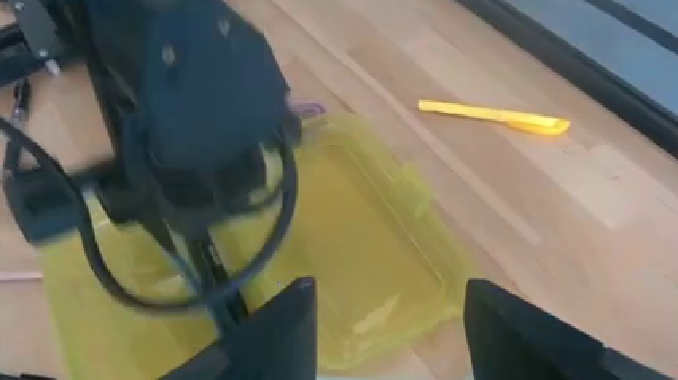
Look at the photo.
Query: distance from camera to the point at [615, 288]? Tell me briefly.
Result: Along the camera's viewing axis, the point at [615, 288] is 38.1 centimetres out.
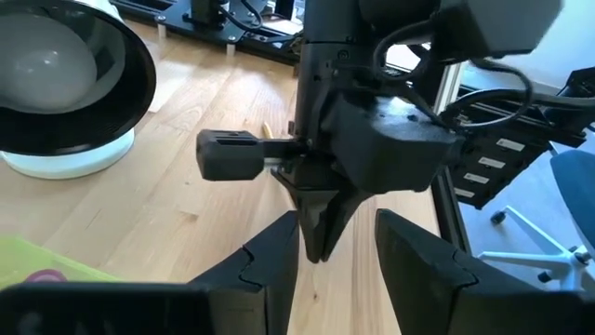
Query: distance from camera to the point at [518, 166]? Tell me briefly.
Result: Along the camera's viewing axis, the point at [518, 166] is 53.1 centimetres out.
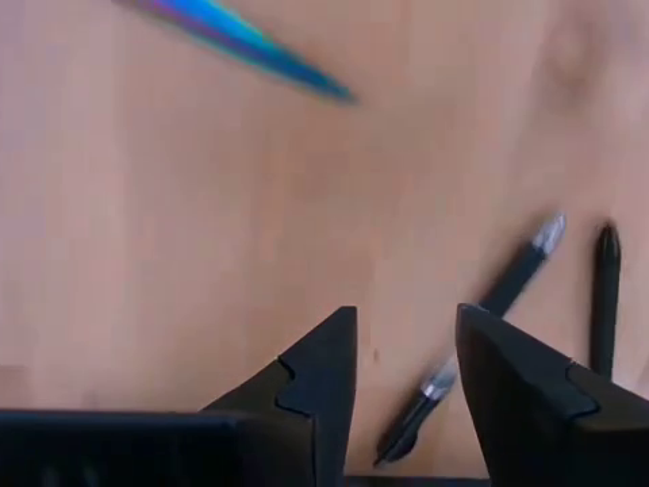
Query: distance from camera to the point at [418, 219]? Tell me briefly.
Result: Along the camera's viewing axis, the point at [418, 219] is 17.0 centimetres out.
